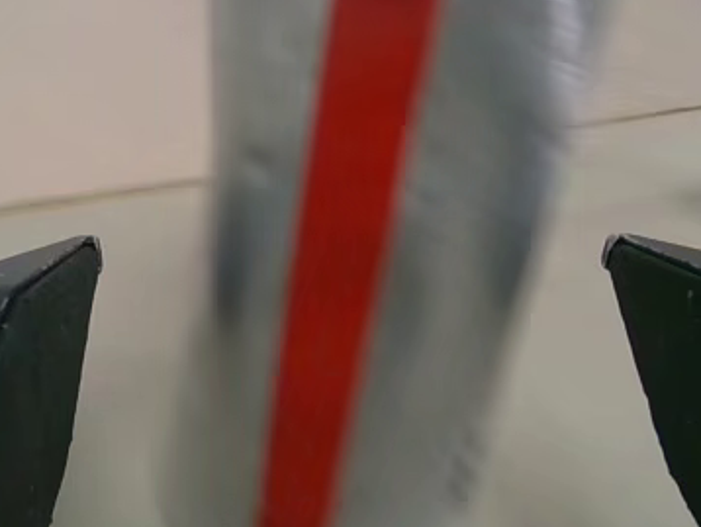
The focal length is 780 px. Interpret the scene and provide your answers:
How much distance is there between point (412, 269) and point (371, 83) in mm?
22

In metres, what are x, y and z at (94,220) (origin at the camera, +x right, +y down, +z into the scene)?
(-0.069, -0.012, 0.202)

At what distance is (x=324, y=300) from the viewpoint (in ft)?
0.288

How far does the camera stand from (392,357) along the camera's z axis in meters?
0.093

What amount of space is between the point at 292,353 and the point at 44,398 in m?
0.029

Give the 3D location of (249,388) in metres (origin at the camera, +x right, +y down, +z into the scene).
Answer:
(-0.013, 0.016, 0.097)

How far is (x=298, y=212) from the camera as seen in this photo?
83mm

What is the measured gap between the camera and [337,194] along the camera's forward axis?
8.1 centimetres

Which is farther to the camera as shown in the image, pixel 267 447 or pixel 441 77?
pixel 267 447

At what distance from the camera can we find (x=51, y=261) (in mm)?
87

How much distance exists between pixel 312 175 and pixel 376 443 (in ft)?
0.123

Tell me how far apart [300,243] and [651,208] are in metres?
0.191

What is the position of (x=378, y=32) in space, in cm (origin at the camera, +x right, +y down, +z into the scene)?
(0.3, -2.2, 7.2)

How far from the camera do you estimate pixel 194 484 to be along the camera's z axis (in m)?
0.113

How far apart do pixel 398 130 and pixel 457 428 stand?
0.047 metres

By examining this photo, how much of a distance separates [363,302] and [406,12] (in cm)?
3.3

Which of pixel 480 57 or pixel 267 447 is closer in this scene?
pixel 480 57

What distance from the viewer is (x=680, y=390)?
88 millimetres

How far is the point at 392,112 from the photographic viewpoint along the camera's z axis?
76 mm

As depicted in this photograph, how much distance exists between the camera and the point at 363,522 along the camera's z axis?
106 mm
